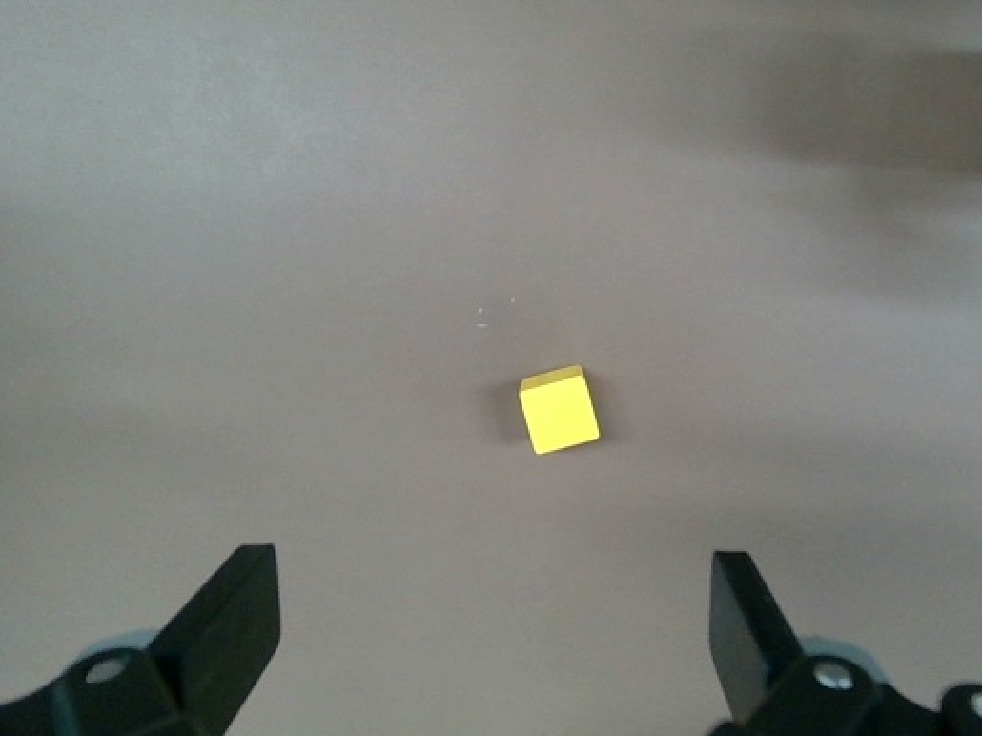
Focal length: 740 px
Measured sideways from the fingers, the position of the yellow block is 0.018 m to the right.
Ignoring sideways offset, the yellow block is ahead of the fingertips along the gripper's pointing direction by 0.370 m.
